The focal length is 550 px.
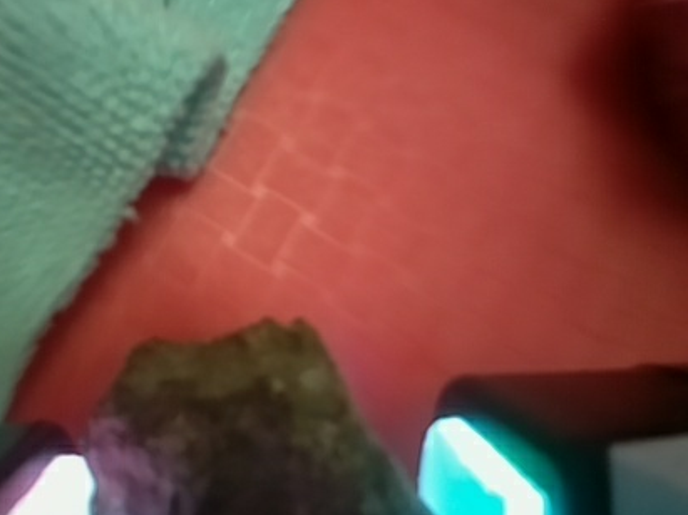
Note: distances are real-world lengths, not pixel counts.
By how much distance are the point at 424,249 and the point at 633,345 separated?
0.172 feet

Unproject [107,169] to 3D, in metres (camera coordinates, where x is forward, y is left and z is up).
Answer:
(0.103, 0.046, 0.017)

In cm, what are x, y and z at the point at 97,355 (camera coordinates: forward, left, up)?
(10.4, 4.8, -2.0)

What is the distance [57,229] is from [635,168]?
12.6 cm

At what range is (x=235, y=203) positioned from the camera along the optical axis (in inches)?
4.40

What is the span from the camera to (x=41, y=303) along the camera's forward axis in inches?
3.99

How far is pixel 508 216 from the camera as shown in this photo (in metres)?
0.124

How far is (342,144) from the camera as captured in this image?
117 millimetres

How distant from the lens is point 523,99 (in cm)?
12.6

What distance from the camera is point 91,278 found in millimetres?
105

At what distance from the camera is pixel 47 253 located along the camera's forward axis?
102 millimetres

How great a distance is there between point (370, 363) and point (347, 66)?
0.063 m

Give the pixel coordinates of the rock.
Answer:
[253, 484]

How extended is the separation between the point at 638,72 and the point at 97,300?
0.131 m

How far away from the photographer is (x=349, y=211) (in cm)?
11.7
